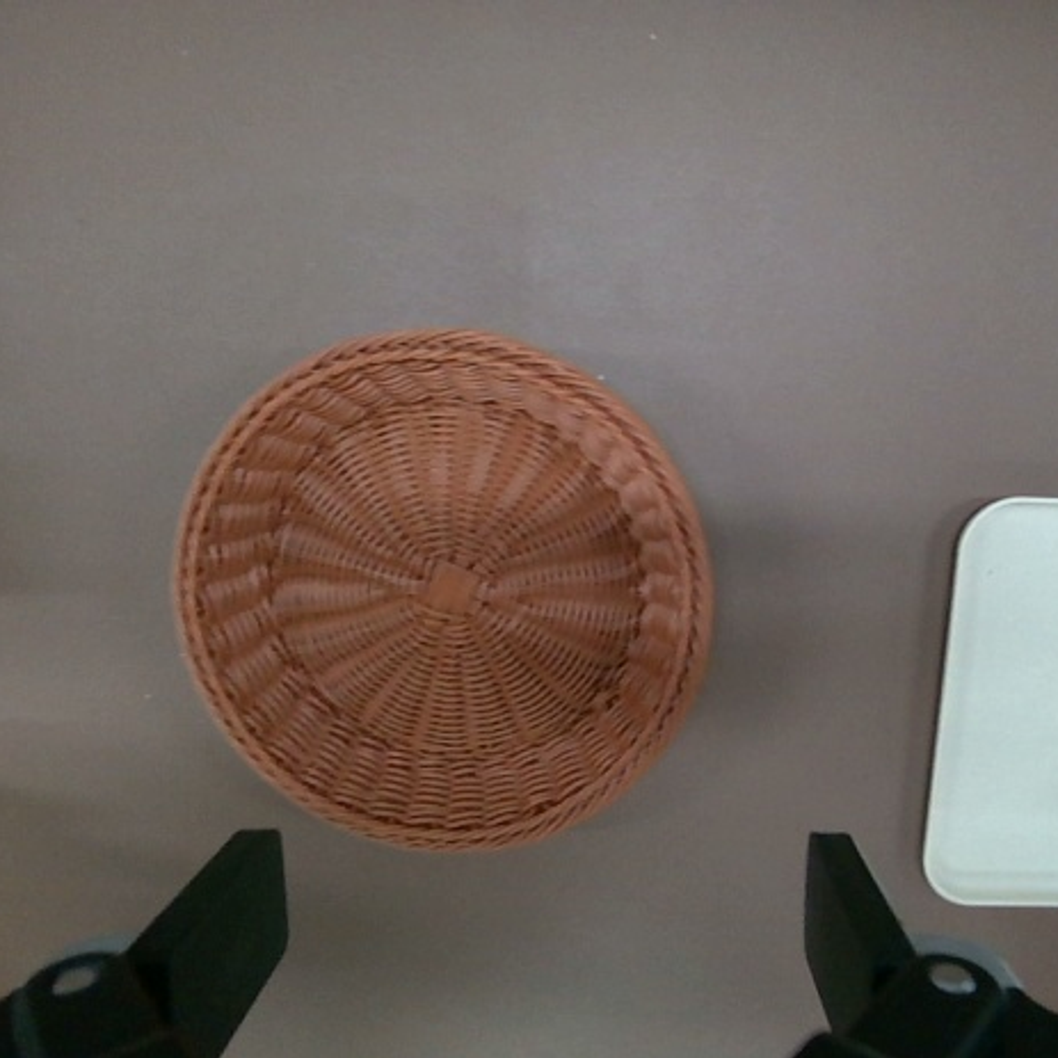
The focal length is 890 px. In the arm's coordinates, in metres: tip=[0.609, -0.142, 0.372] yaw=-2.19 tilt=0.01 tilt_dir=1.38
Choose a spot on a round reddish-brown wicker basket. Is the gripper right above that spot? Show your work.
Round reddish-brown wicker basket: pixel (446, 588)
Spot straight below the gripper: (601, 544)
Gap right in the image ≈ -0.092 m
Gap up in the image ≈ -0.026 m
Image right, in the arm's axes = (cos(yaw), sin(yaw)) = (cos(-2.19), sin(-2.19)) = (-0.580, -0.814)
Image up, in the arm's axes = (-sin(yaw), cos(yaw)) = (0.814, -0.580)
Move = gap right × image right + gap up × image up = -0.092 × (-0.580, -0.814) + (-0.026) × (0.814, -0.580) = (0.032, 0.090) m
New position = tip + move = (0.609, -0.142) + (0.032, 0.090) = (0.641, -0.052) m
Length of the move = √(0.032² + 0.090²) = 0.096 m
Lined up (within 0.02 m)? 0.096 ≥ 0.02, so no
